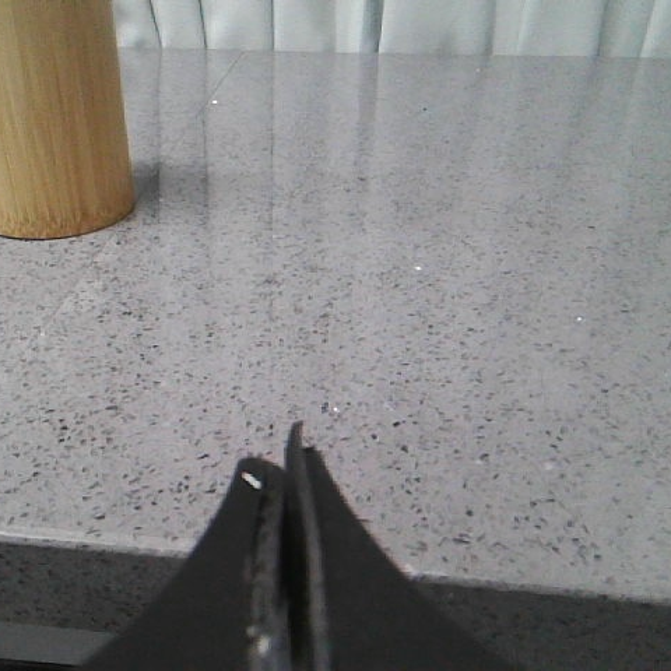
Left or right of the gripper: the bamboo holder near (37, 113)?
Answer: The answer is left.
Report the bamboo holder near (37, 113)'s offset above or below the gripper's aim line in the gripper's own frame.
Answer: Shift 0.049 meters up.
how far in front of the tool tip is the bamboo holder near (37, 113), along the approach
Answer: About 0.219 meters.
